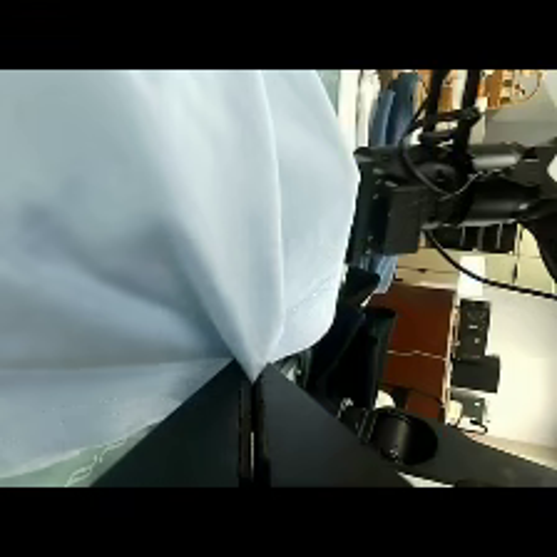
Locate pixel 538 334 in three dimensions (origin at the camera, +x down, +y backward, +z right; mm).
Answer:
(270, -3470, 1621)

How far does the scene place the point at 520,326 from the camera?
3.494 m

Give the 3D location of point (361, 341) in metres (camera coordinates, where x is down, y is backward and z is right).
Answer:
(0.063, -0.698, 0.120)

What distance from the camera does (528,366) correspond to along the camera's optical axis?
349.4 centimetres

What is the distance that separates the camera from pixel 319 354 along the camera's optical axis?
70.1 cm

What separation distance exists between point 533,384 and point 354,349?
3199mm

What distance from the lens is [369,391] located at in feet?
2.287

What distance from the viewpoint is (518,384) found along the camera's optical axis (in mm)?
3513

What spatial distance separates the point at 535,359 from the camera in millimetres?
3480

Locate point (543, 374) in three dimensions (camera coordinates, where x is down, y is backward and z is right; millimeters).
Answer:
(502, -3473, 1652)

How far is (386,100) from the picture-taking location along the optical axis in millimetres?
971

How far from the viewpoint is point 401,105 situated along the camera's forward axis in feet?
3.200

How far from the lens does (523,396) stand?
3.509 metres
